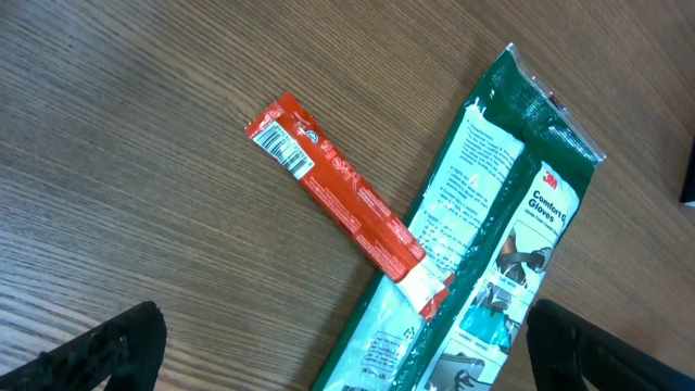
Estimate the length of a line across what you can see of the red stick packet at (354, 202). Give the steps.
Real size ≈ 16.1 cm
Opposite edges: (265, 110), (445, 296)
Size in pixels = √((445 − 265)² + (296 − 110)²) = 259 px
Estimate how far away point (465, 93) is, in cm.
23.7
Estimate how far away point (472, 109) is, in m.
0.230
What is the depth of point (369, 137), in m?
0.215
